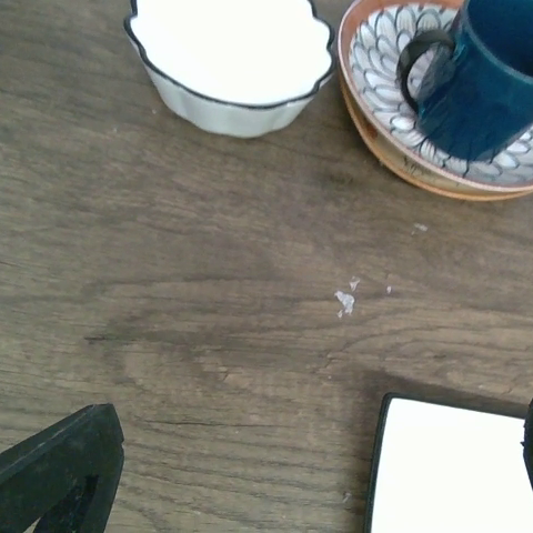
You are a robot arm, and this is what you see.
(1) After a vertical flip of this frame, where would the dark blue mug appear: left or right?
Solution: right
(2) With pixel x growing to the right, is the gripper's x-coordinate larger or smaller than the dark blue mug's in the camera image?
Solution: smaller
